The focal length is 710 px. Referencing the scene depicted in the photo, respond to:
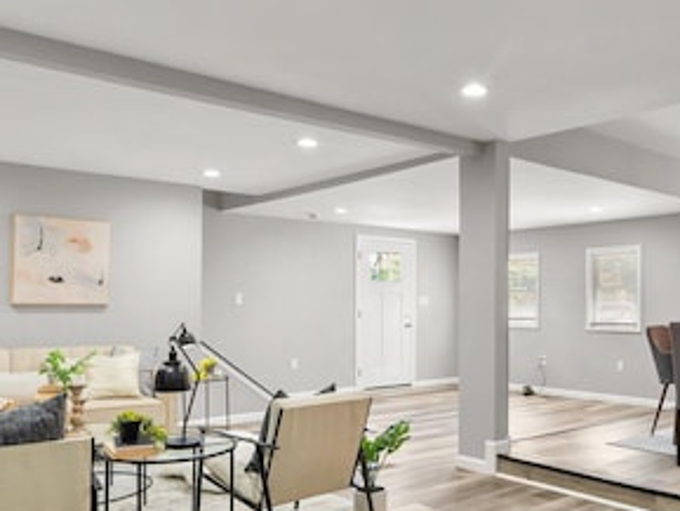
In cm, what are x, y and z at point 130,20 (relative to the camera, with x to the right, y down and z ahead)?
(-83, -96, 319)

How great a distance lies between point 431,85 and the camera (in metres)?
3.81

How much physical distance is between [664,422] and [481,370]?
2.62 m

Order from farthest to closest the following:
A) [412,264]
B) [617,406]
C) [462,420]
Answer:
[412,264] → [617,406] → [462,420]

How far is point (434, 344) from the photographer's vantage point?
989 centimetres

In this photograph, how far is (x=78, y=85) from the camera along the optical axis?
413 centimetres

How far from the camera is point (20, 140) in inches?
218

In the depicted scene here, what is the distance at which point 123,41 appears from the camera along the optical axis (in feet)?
11.3

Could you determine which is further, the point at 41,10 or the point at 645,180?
the point at 645,180

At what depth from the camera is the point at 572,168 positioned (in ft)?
17.5

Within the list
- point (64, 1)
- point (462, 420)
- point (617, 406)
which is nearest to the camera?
point (64, 1)

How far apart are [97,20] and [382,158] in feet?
9.21

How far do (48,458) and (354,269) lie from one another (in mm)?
6655

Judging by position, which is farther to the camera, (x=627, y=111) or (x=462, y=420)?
(x=462, y=420)

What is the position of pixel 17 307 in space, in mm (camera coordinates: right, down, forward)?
(-2547, 444, 6341)

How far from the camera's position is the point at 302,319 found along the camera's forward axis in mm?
8699

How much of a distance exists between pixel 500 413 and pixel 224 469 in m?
1.97

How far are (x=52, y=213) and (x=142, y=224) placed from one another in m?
0.74

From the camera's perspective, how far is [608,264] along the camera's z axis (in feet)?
27.2

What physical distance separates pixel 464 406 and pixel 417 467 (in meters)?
0.55

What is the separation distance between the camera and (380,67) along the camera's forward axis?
3.57m

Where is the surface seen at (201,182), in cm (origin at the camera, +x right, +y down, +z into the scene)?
(-123, -67, 704)

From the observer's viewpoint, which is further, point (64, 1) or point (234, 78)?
point (234, 78)
